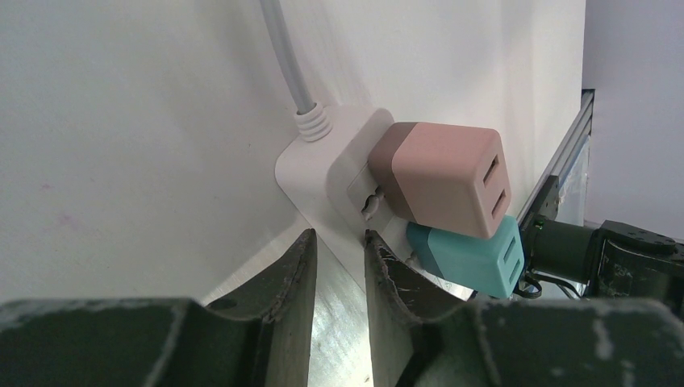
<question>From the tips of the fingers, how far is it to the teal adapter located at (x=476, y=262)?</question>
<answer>About 6.0 centimetres.</answer>
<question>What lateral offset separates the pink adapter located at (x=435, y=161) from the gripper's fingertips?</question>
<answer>3.4 centimetres right.</answer>
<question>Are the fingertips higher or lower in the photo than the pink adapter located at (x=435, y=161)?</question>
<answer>Lower.</answer>
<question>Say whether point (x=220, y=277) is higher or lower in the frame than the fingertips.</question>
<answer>Lower.</answer>
